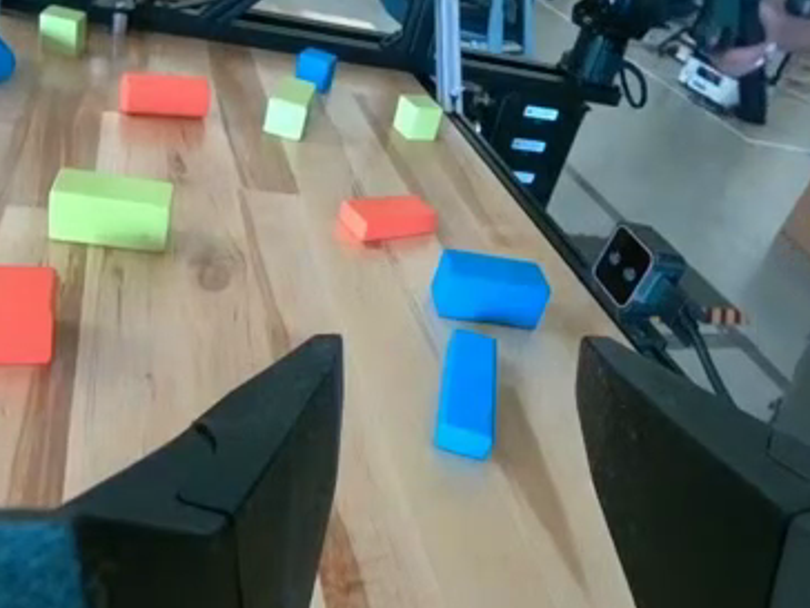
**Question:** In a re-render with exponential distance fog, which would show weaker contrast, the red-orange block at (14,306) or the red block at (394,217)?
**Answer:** the red block

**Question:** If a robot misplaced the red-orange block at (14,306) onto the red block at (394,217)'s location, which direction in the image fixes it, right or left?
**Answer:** left

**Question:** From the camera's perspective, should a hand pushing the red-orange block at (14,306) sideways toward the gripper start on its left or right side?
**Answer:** left

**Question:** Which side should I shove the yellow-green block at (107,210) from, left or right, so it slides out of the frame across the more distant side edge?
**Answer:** left

